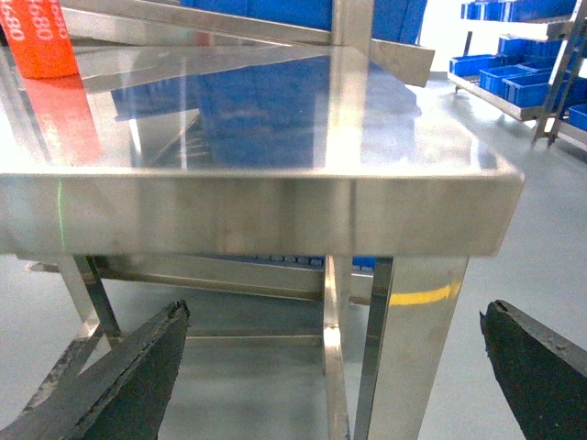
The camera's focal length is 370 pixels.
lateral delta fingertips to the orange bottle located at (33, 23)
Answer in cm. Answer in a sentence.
The lateral move that lines the hand up with the orange bottle located at (33, 23) is 26.6 cm to the left.
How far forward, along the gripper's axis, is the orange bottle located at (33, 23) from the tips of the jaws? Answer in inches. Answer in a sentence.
The remaining forward travel before the fingers are even with the orange bottle located at (33, 23) is 12.4 in.
